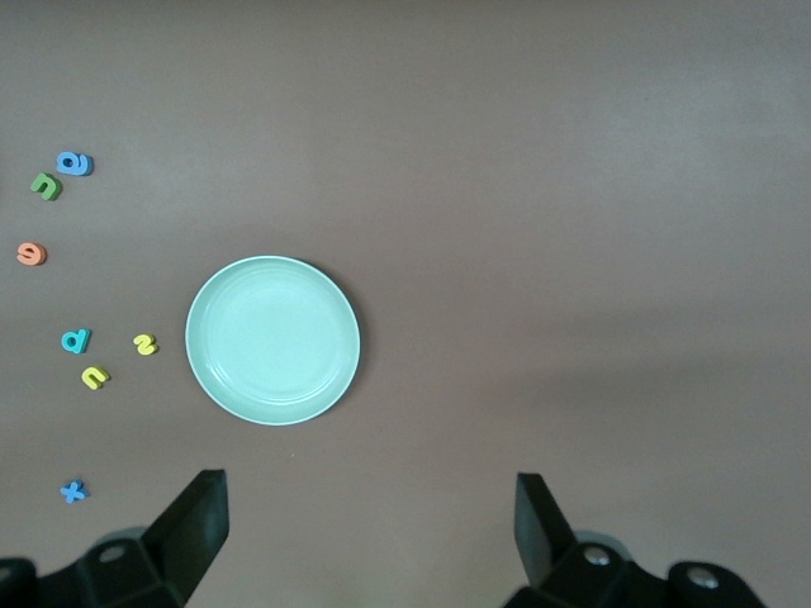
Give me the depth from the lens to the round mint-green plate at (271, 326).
Roughly 57.6 centimeters.
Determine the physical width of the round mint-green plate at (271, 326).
I'd put it at 19.8 centimeters.
